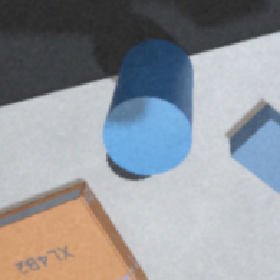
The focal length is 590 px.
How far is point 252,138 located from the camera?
0.881 ft

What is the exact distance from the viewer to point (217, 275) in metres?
0.33

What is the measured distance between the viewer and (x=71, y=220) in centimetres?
30.4

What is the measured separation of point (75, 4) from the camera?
0.26 m
